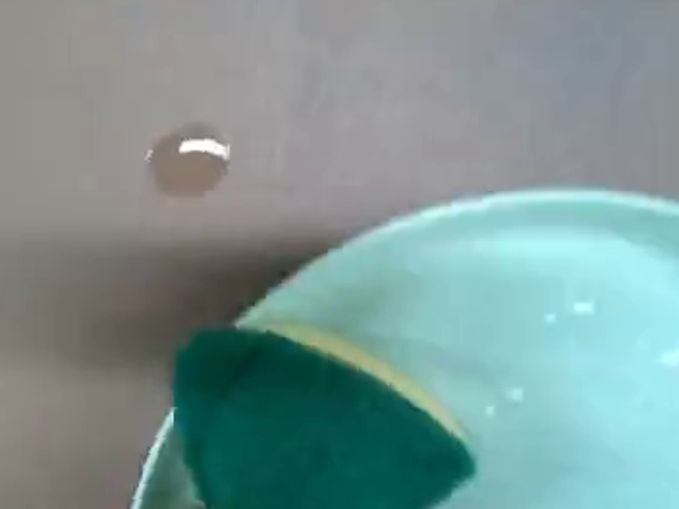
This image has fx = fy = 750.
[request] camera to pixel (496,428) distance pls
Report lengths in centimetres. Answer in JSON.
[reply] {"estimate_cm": 17}
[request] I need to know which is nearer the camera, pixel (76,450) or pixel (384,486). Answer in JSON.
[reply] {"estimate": "pixel (384,486)"}
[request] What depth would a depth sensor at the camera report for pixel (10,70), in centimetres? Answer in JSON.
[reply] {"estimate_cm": 17}
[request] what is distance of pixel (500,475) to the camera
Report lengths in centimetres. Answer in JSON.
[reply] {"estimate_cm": 17}
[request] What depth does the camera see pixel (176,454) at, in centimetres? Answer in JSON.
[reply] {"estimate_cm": 16}
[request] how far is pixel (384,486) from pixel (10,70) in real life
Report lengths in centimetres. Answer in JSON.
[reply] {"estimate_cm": 12}
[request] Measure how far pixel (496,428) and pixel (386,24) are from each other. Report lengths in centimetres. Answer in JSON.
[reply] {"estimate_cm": 9}
